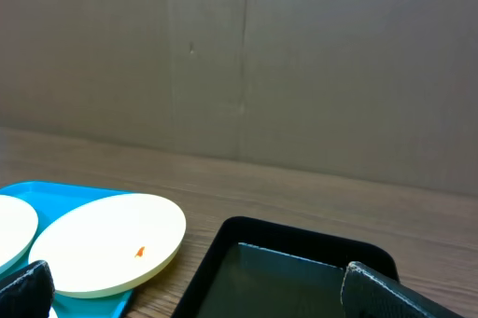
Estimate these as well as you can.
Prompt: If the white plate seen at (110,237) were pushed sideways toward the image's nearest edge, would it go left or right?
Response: left

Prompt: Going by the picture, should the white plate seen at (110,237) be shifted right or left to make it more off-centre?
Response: left

